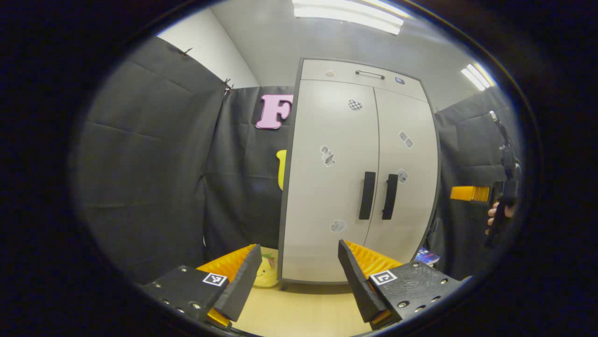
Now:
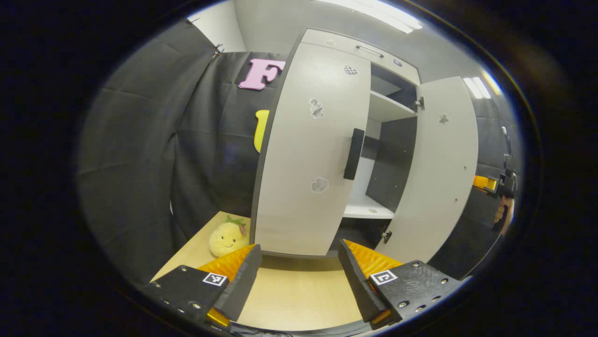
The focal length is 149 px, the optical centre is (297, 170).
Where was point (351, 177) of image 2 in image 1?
[366, 217]
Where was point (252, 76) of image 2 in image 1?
[267, 115]
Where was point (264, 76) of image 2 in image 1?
[278, 114]
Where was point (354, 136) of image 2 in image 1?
[366, 180]
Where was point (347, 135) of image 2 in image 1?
[360, 177]
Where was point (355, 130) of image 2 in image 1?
[366, 173]
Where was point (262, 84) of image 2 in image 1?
[278, 122]
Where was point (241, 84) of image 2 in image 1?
[258, 124]
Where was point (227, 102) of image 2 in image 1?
[247, 144]
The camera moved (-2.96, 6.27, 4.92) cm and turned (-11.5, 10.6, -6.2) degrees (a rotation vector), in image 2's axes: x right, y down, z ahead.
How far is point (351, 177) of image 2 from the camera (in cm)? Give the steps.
Match in image 1: (366, 217)
Lens distortion: too large to triangulate
Estimated depth: about 37.9 cm
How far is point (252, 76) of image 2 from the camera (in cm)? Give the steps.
Match in image 1: (267, 115)
Lens distortion: too large to triangulate
Estimated depth: about 85.0 cm
